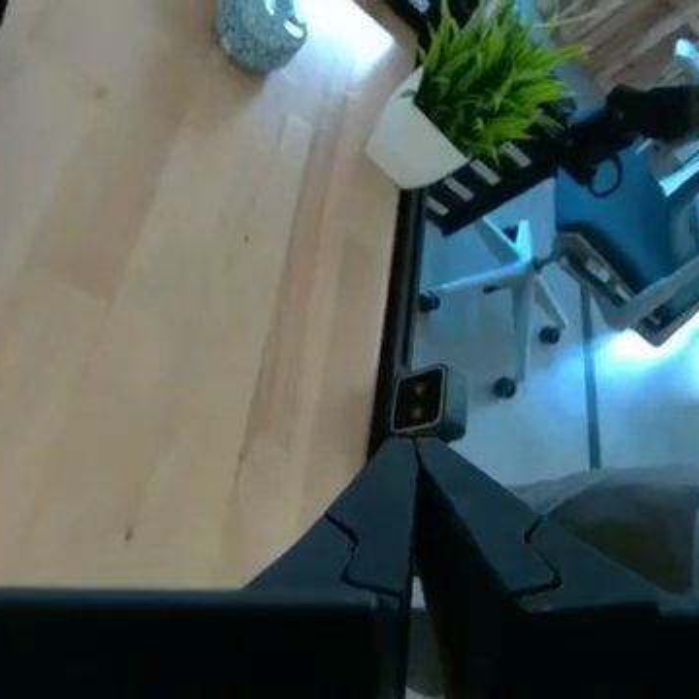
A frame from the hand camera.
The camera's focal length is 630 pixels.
Which side of the plant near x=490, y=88 is its near side to the gripper, right or left, as the camera sees it? -> left
The plant would end up on which side, right or left, if the picture were turned through 360°? -> right
